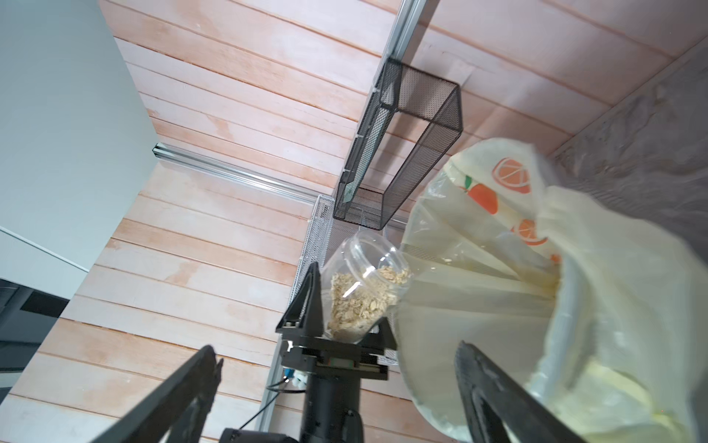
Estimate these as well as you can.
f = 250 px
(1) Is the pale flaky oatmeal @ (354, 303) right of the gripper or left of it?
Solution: Right.
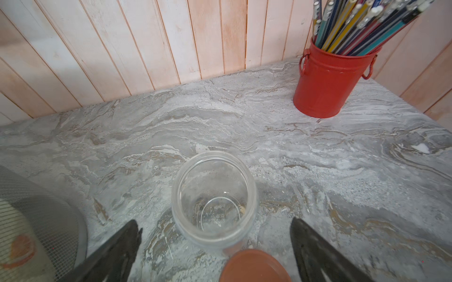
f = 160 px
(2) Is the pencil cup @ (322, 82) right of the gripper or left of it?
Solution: Right.
